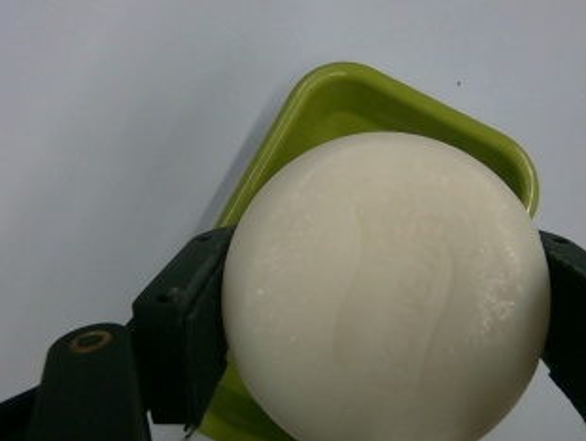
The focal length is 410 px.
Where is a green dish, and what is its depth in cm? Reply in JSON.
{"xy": [346, 99], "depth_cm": 15.4}
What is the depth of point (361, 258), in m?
0.073
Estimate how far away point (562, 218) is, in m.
0.178
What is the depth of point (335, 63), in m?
0.146
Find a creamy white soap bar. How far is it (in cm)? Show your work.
Pixel: (386, 277)
Edge pixels: (224, 293), (549, 293)
Apparent size = 549 − 224 = 325 px
Real size ≈ 6.1 cm
Depth = focal length × real size ÷ apparent size = 410 × 6.1 ÷ 325 = 7.7 cm
